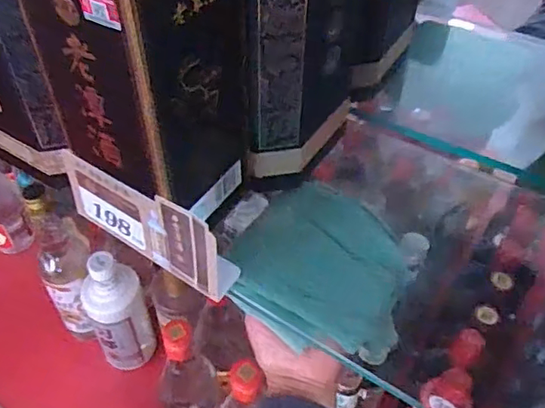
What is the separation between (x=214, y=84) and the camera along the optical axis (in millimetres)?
374

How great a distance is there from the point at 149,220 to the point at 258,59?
0.480 ft

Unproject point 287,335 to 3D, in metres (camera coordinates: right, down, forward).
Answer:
(0.012, 0.104, 0.449)

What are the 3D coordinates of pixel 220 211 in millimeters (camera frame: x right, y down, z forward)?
(-44, 6, 467)

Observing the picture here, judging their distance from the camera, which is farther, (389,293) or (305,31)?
(389,293)

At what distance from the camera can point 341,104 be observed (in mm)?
518

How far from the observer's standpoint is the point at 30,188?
2.038ft

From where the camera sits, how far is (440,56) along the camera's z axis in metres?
0.798

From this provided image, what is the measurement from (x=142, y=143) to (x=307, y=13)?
0.148 metres

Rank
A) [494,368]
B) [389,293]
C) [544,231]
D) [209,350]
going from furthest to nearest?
[544,231] → [494,368] → [209,350] → [389,293]

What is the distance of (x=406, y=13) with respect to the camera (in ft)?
1.880

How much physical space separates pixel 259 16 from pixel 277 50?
0.105 ft

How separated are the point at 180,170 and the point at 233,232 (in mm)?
110

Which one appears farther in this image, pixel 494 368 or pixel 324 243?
pixel 494 368

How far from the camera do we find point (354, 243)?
1.579ft

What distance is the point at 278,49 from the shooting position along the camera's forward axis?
1.293 feet

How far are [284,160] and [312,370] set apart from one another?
0.558 feet

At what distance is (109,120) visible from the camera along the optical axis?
1.172 feet

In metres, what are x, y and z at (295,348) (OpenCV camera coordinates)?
(0.017, 0.113, 0.446)

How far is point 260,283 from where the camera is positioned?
1.510 feet

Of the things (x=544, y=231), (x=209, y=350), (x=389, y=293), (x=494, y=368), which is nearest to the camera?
(x=389, y=293)

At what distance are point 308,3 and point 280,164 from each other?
0.468ft
